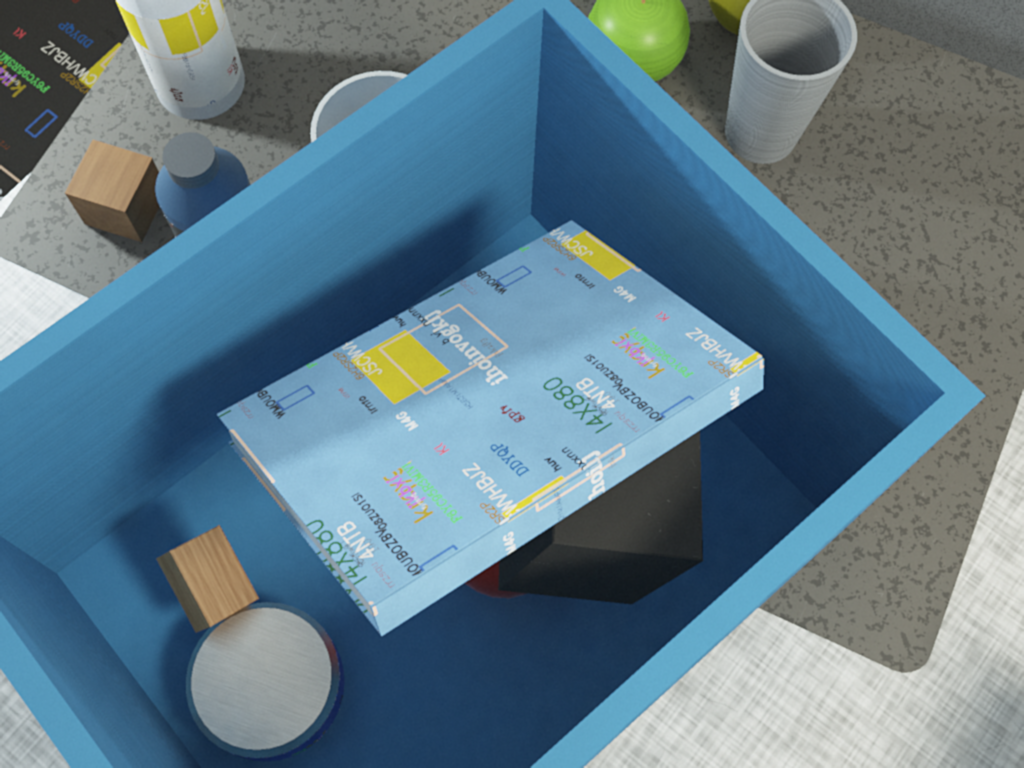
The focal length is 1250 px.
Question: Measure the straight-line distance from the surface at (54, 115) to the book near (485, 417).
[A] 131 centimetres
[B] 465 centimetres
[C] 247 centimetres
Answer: [A]

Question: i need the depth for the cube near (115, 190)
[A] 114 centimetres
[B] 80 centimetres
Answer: [B]

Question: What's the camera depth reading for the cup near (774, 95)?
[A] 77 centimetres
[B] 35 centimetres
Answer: [A]

